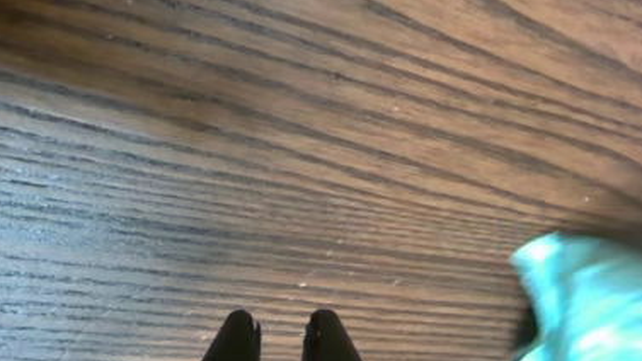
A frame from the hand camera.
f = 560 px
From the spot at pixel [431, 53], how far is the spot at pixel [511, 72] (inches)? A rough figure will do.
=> 1 in
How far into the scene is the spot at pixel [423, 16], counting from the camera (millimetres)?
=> 117 mm
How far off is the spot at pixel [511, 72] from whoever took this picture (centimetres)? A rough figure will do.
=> 13 cm
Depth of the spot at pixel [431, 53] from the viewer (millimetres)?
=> 123 mm
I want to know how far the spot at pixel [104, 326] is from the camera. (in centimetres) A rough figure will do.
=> 13 cm
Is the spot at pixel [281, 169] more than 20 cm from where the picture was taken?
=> no
